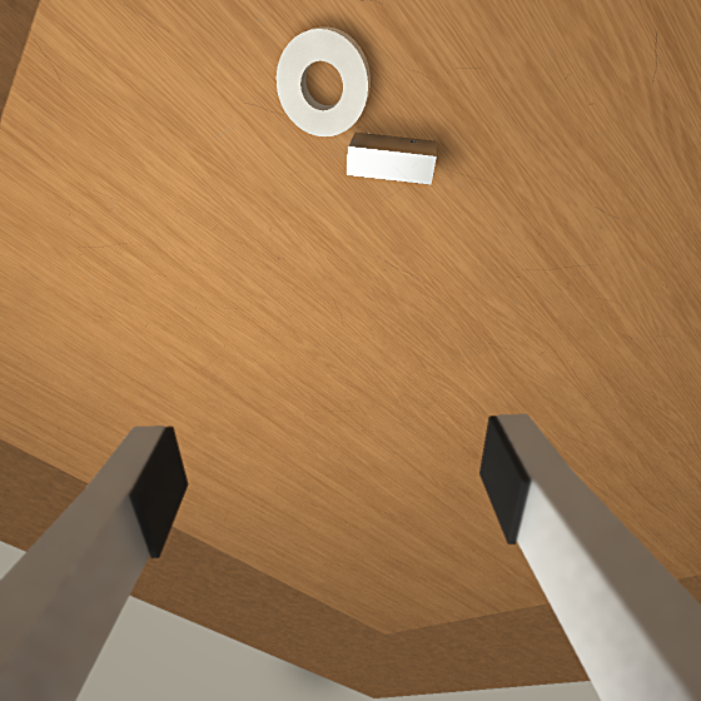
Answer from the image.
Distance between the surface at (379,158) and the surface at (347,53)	7.3cm
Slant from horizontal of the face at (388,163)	0 degrees
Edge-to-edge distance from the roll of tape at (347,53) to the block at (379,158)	0.7cm
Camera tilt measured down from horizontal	49 degrees
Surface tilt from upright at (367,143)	1 degree
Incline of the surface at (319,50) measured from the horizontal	0 degrees
